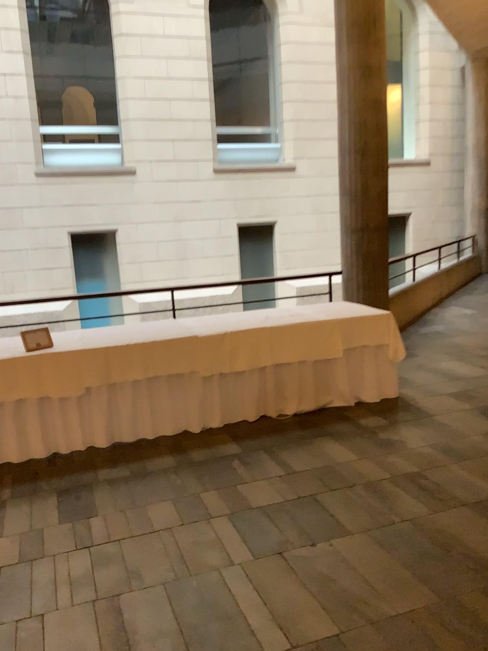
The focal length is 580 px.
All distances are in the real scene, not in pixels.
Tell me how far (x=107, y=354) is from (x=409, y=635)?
270cm

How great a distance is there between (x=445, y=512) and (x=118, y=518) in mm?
1723

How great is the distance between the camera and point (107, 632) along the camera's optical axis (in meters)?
2.26

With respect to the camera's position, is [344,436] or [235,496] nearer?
[235,496]

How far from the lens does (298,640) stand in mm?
2153

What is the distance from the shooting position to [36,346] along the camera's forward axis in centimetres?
431

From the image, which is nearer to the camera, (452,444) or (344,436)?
(452,444)

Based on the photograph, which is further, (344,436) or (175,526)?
(344,436)

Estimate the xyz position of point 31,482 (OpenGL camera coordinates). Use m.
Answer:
(-1.34, -0.99, -3.68)

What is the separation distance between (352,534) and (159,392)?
6.34ft

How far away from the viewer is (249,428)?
439 centimetres

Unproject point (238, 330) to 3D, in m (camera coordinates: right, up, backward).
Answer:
(-0.04, -0.04, -4.43)

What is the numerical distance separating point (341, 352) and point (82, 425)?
81.9 inches

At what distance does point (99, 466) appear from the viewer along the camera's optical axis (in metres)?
3.85

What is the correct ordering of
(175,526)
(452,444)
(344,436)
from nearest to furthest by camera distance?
(175,526) → (452,444) → (344,436)

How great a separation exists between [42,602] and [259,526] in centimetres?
107

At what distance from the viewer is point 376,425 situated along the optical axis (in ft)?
14.1

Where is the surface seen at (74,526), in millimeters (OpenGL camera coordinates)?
(-898, -1066, -3100)

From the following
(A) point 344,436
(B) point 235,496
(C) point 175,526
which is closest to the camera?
(C) point 175,526

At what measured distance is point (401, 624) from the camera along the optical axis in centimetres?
220

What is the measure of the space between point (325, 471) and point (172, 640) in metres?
1.59

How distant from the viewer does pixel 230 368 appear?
4441mm

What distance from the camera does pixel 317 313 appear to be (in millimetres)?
4816
